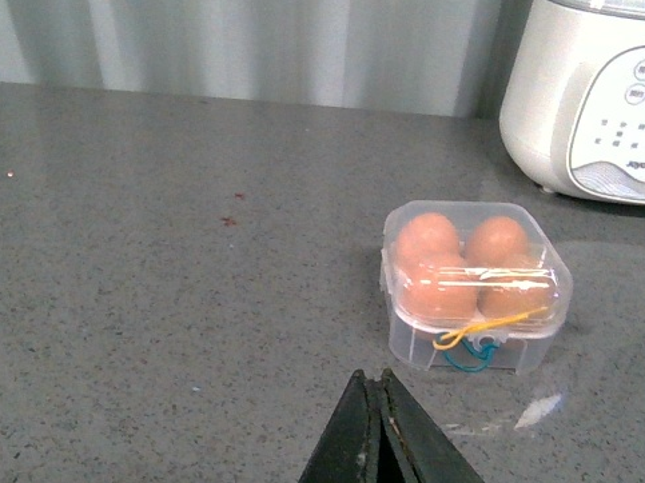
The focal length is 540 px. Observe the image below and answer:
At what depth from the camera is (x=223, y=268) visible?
0.383 meters

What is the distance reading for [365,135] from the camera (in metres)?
0.654

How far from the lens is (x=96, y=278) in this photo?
14.29 inches

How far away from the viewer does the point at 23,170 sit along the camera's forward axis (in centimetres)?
50.4

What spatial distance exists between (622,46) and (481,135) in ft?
0.829

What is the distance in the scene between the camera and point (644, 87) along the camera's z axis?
0.439 meters

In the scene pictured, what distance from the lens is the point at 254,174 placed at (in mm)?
531

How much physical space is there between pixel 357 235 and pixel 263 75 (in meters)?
0.376

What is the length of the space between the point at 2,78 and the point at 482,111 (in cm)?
66.2

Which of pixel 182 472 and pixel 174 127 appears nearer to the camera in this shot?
pixel 182 472

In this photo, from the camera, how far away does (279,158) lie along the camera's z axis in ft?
1.871

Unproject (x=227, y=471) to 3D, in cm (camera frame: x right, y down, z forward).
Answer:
(-4.4, 10.7, 24.0)

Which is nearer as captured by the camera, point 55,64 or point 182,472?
point 182,472

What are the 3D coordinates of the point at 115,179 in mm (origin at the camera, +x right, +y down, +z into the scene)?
(-193, -57, 498)

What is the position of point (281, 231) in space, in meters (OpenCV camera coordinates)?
(-0.034, -0.008, 0.434)

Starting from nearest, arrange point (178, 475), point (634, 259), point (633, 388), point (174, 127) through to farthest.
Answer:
point (178, 475) → point (633, 388) → point (634, 259) → point (174, 127)

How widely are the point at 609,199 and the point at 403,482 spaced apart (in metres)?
0.493

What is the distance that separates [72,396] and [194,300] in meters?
0.099

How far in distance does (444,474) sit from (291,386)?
0.228 meters

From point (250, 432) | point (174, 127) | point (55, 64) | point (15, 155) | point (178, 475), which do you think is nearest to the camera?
point (178, 475)

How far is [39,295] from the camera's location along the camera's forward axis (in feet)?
1.124

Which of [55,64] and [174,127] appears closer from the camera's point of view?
[174,127]

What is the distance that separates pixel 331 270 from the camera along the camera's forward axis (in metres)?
0.391
